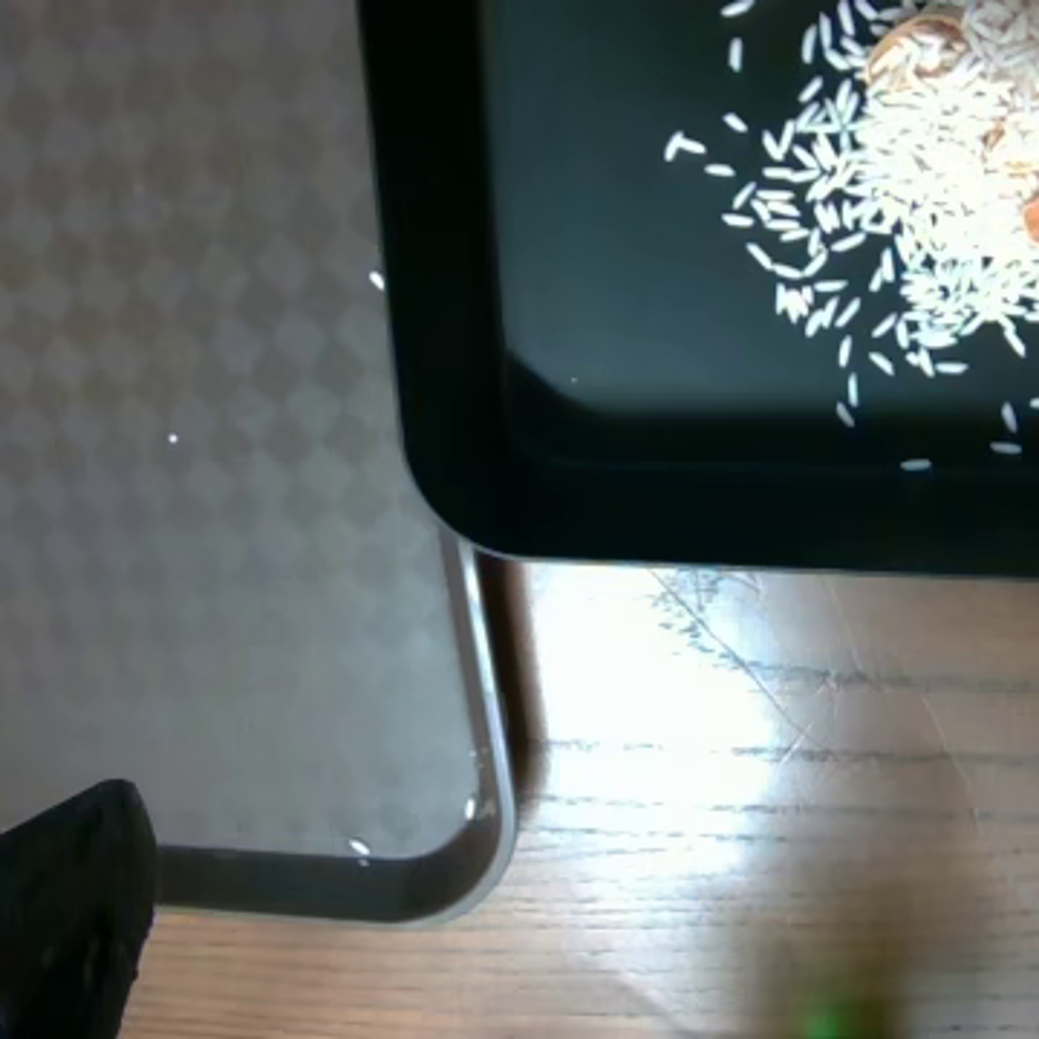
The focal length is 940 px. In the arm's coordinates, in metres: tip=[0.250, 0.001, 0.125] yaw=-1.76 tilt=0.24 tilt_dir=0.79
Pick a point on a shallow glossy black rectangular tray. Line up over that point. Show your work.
Shallow glossy black rectangular tray: at (636, 434)
Spot straight below the gripper: (709, 518)
Gap right in the image ≈ -0.020 m
Gap up in the image ≈ 0.013 m
Image right, in the arm's axes = (cos(yaw), sin(yaw)) = (cos(-1.76), sin(-1.76)) = (-0.188, -0.982)
Image up, in the arm's axes = (-sin(yaw), cos(yaw)) = (0.982, -0.188)
Move = gap right · image right + gap up · image up = -0.020 · (-0.188, -0.982) + 0.013 · (0.982, -0.188) = (0.017, 0.017) m
Goal = tip + move = (0.250, 0.001) + (0.017, 0.017) = (0.267, 0.018) m
Length of the move = √(0.017² + 0.017²) = 0.024 m
Lined up already (within 0.02 m)? 0.024 ≥ 0.02, so no
